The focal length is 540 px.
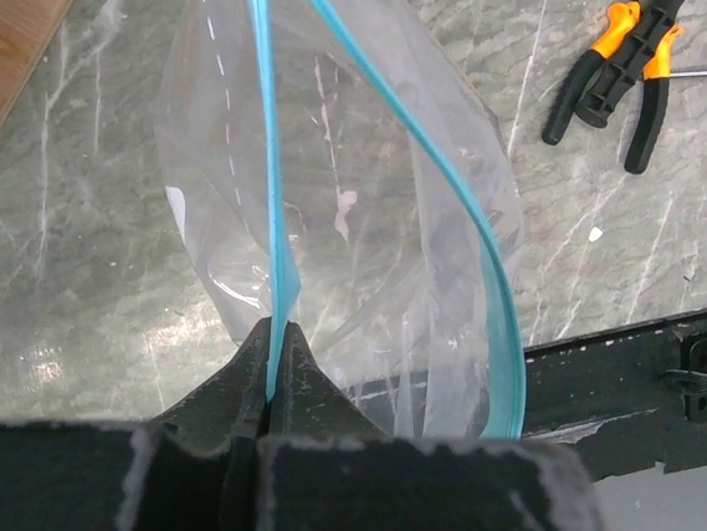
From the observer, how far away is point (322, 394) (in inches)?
3.60

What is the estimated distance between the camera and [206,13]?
0.30 meters

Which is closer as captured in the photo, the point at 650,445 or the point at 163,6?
the point at 163,6

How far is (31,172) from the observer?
0.31 meters

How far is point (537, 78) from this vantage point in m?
0.35

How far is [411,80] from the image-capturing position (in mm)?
336

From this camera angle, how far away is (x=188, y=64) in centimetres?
30.9

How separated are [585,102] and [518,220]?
81mm

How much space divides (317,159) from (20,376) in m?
0.24

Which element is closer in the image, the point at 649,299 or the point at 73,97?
the point at 73,97

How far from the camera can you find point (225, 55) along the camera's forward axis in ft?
1.04

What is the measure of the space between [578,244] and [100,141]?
1.054 feet

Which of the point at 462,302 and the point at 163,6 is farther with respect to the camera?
the point at 462,302

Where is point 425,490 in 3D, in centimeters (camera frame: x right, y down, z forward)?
(0.4, 1.3, 3.2)

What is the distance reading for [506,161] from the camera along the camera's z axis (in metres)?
0.36

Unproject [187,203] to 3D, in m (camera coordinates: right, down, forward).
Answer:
(-0.103, -0.038, 0.325)

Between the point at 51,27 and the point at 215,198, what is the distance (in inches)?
5.13

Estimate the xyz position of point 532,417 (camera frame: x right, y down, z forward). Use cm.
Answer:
(13.1, 11.2, 40.8)

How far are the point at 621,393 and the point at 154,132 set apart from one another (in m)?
0.38

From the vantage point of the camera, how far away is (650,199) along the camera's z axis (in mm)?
387

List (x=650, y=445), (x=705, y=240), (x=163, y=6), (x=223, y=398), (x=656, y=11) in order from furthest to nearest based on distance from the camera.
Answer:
(x=650, y=445), (x=705, y=240), (x=656, y=11), (x=163, y=6), (x=223, y=398)

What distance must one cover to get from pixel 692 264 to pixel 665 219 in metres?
0.04

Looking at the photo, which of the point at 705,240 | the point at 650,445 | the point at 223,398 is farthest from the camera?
the point at 650,445
